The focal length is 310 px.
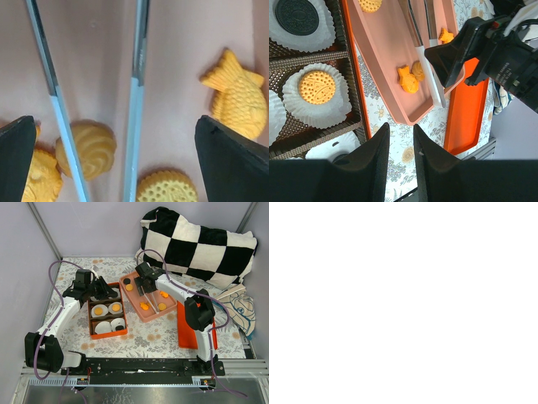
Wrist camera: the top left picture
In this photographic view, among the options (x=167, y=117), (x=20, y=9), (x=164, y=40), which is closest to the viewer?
(x=20, y=9)

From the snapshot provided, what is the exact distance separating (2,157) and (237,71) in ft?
0.51

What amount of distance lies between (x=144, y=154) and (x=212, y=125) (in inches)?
4.19

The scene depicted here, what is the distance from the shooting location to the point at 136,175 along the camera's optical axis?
0.728 feet

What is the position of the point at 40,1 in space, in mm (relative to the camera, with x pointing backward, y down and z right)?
(-176, -58, -55)

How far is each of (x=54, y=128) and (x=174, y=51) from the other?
9.4cm

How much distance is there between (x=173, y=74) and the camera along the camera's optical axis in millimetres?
209

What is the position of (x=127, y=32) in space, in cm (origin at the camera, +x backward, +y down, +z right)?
(-19.3, -4.3, -0.4)

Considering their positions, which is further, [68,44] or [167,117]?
[167,117]

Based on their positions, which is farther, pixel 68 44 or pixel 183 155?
pixel 183 155

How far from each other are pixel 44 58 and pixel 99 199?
0.11 meters

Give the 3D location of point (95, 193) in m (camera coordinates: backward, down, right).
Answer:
(-0.232, 0.067, -0.029)

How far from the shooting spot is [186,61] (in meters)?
0.21

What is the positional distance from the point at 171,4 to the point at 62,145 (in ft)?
0.38

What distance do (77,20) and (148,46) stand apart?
47 millimetres

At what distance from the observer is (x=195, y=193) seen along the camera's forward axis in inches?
9.18

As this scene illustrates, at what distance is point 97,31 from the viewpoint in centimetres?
18.9

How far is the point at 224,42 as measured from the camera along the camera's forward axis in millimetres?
209

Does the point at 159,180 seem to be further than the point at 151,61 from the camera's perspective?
Yes

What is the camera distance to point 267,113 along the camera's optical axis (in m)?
0.22

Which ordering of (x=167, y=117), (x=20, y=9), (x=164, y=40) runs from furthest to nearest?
1. (x=167, y=117)
2. (x=164, y=40)
3. (x=20, y=9)

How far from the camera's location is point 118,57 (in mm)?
198

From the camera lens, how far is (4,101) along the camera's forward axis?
0.633 feet
